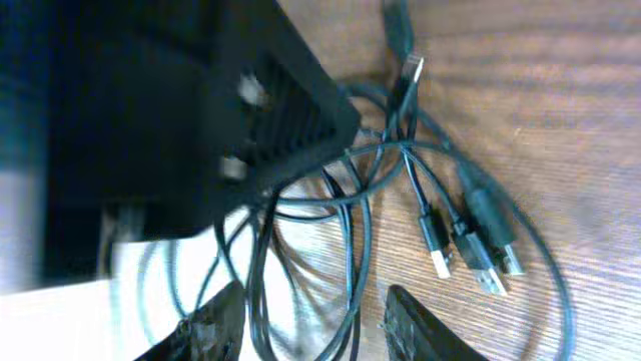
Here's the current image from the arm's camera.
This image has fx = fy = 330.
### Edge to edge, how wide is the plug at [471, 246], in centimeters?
1.2

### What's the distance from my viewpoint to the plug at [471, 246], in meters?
0.141

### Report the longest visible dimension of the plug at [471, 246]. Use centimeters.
3.7

